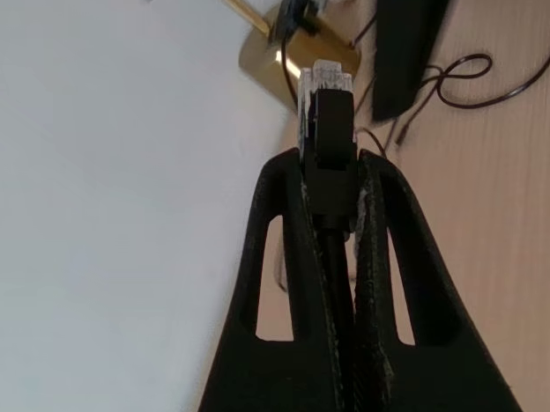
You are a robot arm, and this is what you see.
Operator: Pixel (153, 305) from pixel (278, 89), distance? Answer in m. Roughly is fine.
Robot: 0.30
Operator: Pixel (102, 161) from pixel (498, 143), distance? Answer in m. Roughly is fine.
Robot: 0.38
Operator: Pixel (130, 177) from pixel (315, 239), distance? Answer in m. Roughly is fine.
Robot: 0.53
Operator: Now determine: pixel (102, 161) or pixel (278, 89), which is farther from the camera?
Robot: pixel (278, 89)
